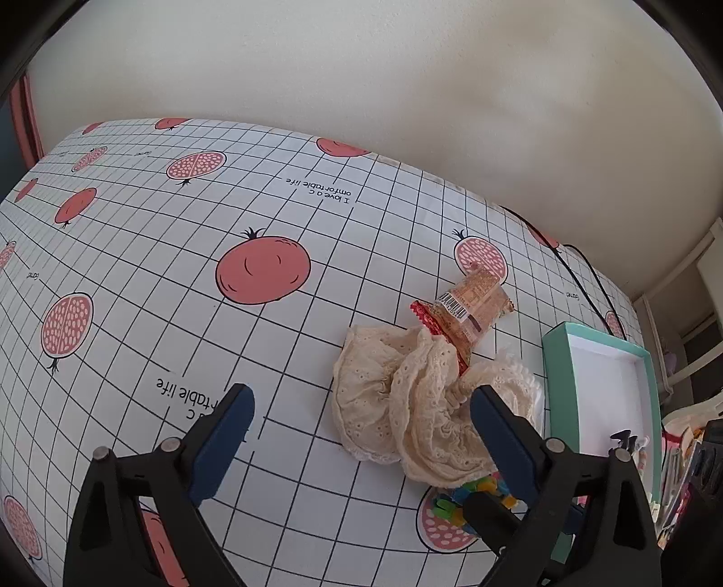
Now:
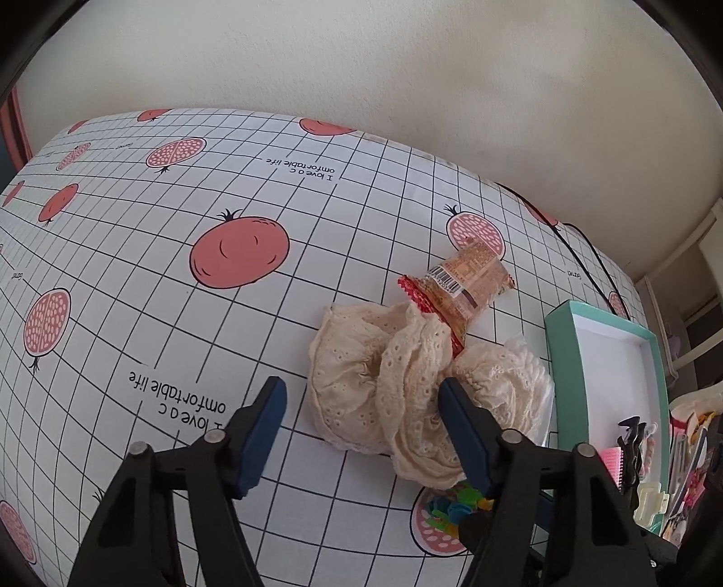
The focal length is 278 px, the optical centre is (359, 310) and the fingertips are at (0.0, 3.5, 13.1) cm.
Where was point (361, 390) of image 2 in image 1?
[379, 406]
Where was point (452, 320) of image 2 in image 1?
[458, 343]
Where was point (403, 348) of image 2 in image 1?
[411, 368]
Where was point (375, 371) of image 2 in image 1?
[389, 388]
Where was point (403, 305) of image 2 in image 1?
[416, 329]
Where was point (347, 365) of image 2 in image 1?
[368, 384]
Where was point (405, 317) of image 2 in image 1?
[416, 340]
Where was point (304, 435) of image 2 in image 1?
[325, 441]
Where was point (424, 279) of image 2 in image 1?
[434, 305]
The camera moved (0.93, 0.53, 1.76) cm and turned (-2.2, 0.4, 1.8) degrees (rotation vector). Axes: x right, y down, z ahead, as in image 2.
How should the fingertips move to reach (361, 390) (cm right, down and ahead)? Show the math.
Same point in image 1: (379, 406)
Lens distortion: too large to triangulate
Depth by eye ≈ 11.9 cm
Right of the camera = (x - centre x) * depth / focal length = (361 - 359) * 11.9 / 278 = 0.1 cm
Down from the camera = (y - centre y) * depth / focal length = (390 - 310) * 11.9 / 278 = 3.4 cm
Offset = (right, down, depth) - fingertips = (0.1, 3.4, 11.9) - (0.0, 3.5, 13.1) = (0.1, -0.1, -1.2) cm
Would closing now pinch that exact spot? yes
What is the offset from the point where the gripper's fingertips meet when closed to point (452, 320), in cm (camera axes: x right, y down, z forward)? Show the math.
Same point in image 1: (458, 343)
Lens distortion: small
Corrected for the turn = (458, 343) rotated by (2.2, -0.4, -1.8) degrees = (456, 329)
Shift in y = 329 - 320 = 9 px, too small to triangulate
Depth by eye ≈ 13.9 cm
Right of the camera ≈ 4.8 cm
Down from the camera ≈ 0.6 cm
Offset = (right, down, depth) - fingertips = (4.8, 0.6, 13.9) - (0.0, 3.5, 13.1) = (4.8, -2.9, 0.8) cm
Would closing now pinch that exact spot? no
